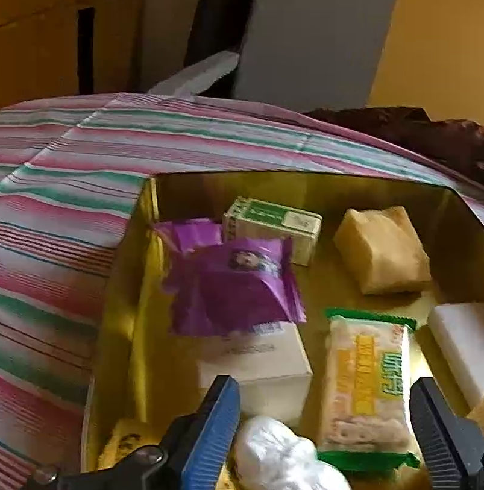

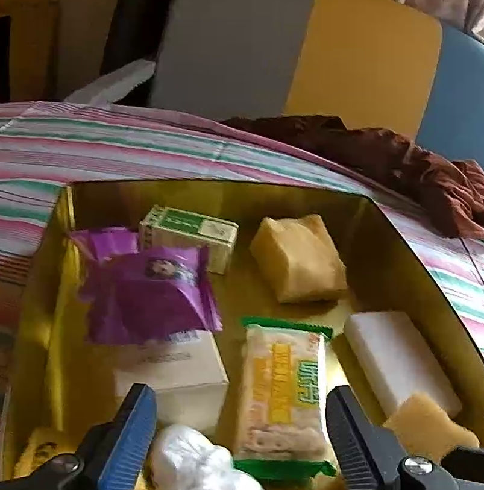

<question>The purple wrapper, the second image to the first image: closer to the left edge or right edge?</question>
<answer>Right edge.</answer>
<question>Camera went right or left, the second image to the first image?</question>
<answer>Left.</answer>
